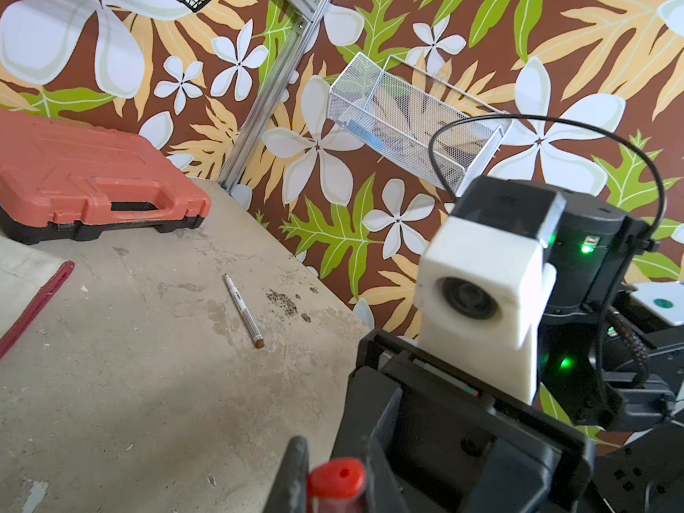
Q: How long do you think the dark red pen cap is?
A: 1.2 cm.
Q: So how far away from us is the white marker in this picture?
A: 51.0 cm.
